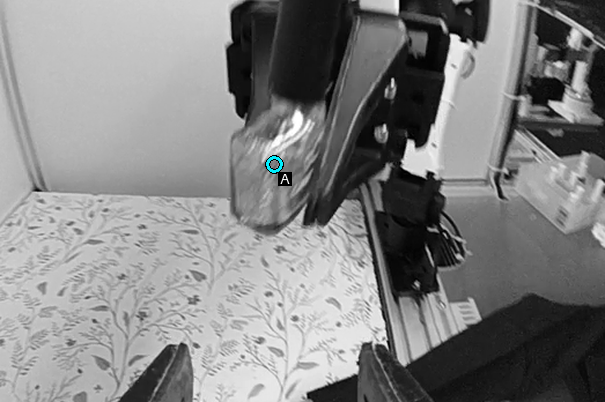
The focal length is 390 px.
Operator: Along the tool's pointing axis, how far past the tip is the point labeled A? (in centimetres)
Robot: Around 2.6 centimeters
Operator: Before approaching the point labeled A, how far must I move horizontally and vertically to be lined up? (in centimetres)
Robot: Left by 0.0 centimeters and up by 4.5 centimeters
